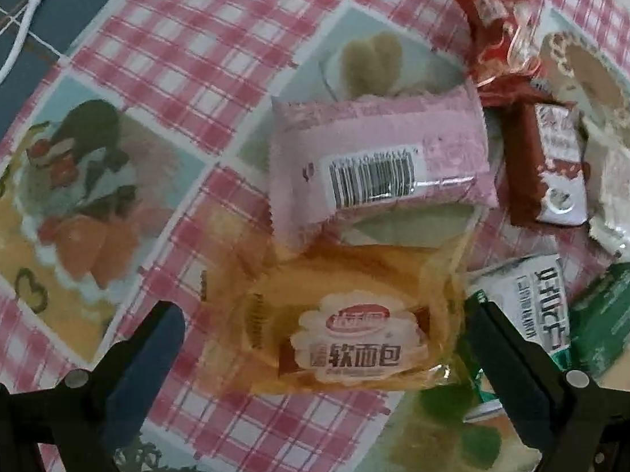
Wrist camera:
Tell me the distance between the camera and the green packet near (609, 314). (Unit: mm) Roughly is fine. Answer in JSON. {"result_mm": 138}
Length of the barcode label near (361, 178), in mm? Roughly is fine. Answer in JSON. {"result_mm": 37}
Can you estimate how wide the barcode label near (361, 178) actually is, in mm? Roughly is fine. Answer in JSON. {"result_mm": 18}
